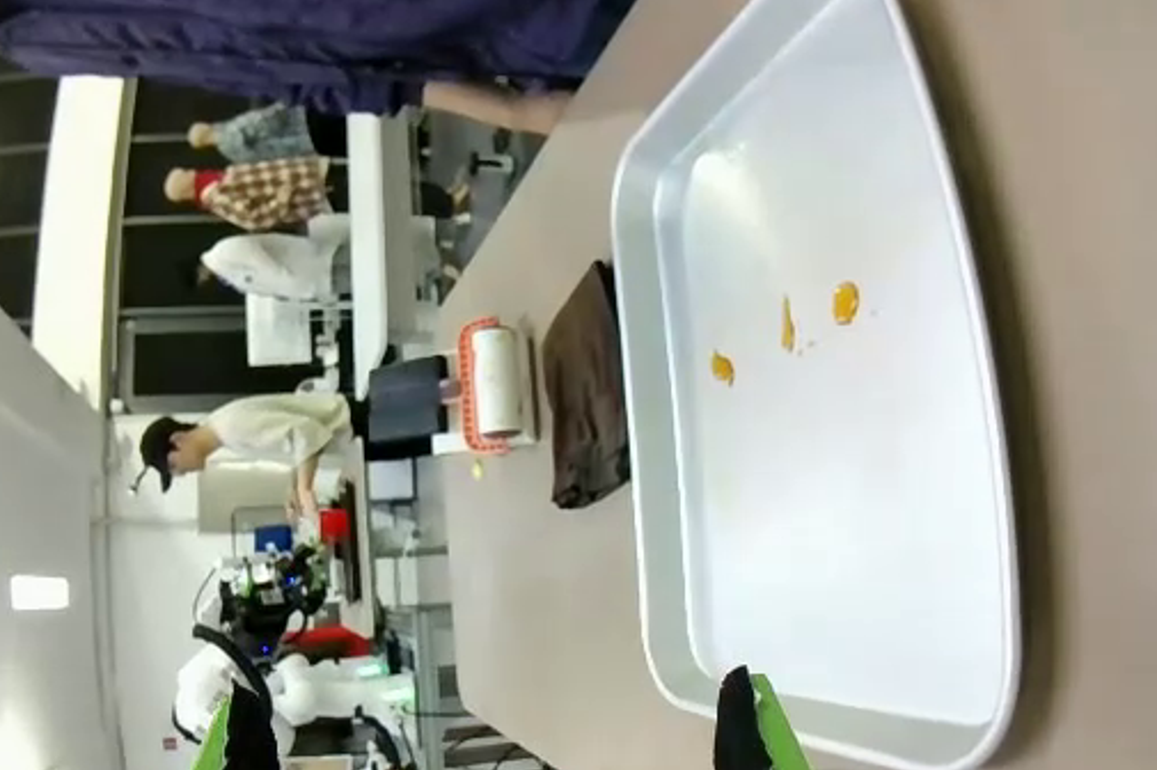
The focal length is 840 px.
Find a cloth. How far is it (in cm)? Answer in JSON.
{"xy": [580, 349], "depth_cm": 68.5}
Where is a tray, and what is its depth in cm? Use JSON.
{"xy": [823, 493], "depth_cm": 37.9}
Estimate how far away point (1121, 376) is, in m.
0.21
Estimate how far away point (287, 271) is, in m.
4.64
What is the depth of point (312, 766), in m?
3.14
